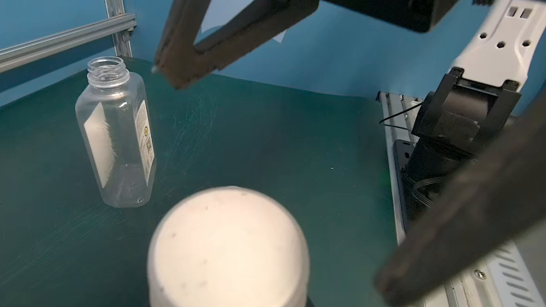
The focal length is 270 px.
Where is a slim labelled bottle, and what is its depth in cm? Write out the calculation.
Location: (113, 115)
Edges: (103, 57), (126, 207)
Apparent span = √((126 − 103)² + (207 − 57)²) = 152 px
Real span ≈ 16.0 cm
Distance from the camera = focal length × real span ÷ apparent span = 270 × 16.0 ÷ 152 = 28.4 cm
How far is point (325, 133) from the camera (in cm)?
47.2
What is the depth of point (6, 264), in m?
0.27
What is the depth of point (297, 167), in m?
0.40
